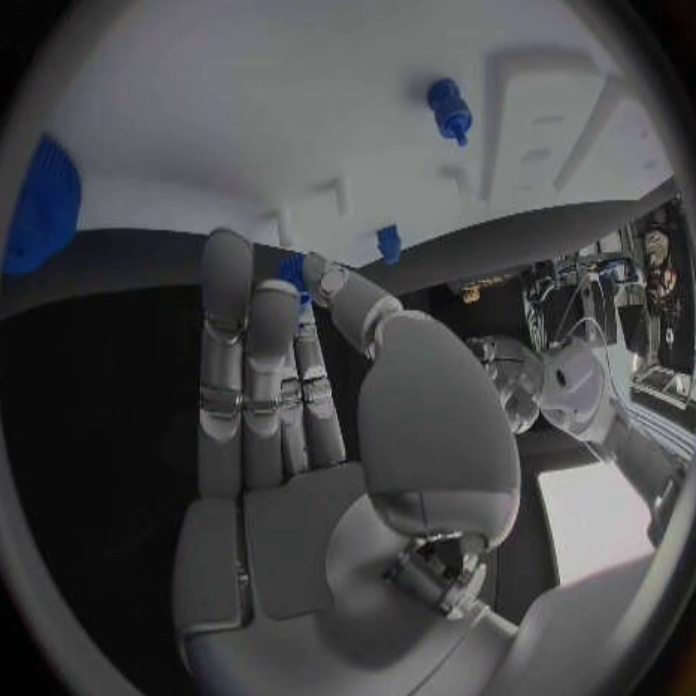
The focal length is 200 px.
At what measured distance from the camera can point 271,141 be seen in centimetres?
6.2

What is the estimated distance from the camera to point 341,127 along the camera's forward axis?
6.4cm

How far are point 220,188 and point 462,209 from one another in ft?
0.589

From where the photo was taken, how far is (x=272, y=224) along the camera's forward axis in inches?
4.78

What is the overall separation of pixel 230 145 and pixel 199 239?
8.3 centimetres

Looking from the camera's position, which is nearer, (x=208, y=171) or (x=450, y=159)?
(x=208, y=171)

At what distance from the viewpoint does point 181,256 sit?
122 millimetres

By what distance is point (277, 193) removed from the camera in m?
0.094

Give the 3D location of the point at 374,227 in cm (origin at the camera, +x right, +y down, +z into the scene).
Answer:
(2.3, -8.2, 16.0)

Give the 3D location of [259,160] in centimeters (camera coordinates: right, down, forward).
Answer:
(-3.9, -6.7, 6.9)

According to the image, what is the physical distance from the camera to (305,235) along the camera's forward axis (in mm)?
147

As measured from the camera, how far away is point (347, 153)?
7.9cm

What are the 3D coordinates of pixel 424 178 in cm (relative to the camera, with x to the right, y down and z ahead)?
(4.8, -8.4, 10.3)

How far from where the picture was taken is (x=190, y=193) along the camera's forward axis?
0.068 m

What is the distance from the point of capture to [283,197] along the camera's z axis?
0.098 meters

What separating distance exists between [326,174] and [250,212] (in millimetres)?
49

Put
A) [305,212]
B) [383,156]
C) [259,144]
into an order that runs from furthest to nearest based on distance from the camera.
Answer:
[305,212]
[383,156]
[259,144]

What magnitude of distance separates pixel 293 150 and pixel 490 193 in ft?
0.443

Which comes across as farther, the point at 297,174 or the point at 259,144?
the point at 297,174

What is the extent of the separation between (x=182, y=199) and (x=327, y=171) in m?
0.075

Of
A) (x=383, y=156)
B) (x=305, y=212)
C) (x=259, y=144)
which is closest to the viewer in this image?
(x=259, y=144)

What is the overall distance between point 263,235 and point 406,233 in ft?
0.435

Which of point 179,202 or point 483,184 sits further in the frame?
point 483,184
